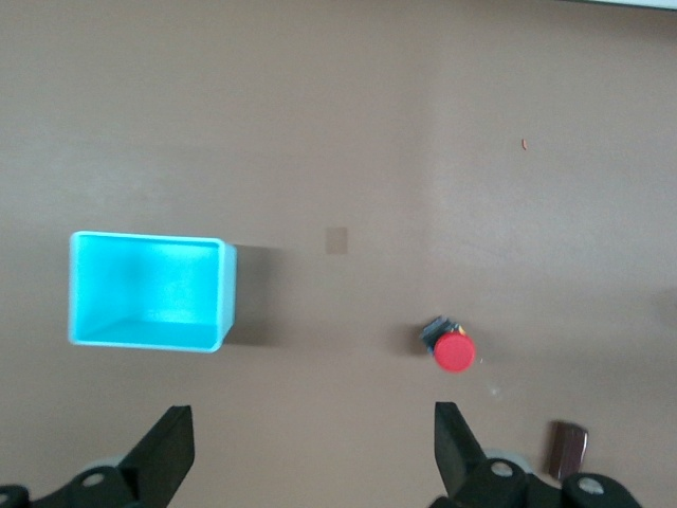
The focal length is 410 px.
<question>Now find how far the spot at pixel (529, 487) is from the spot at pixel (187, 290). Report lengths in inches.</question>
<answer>16.5 inches</answer>
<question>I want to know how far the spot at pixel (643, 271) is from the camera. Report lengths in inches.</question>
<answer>17.8 inches</answer>
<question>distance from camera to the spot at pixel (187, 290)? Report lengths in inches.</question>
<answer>18.0 inches</answer>
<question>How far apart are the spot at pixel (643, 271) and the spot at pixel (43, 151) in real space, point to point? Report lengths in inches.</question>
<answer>26.6 inches</answer>
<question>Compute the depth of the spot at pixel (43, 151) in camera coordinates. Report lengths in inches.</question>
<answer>17.6 inches</answer>
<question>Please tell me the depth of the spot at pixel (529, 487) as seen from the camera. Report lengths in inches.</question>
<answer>3.9 inches</answer>
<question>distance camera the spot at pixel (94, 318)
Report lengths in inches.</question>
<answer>16.3 inches</answer>
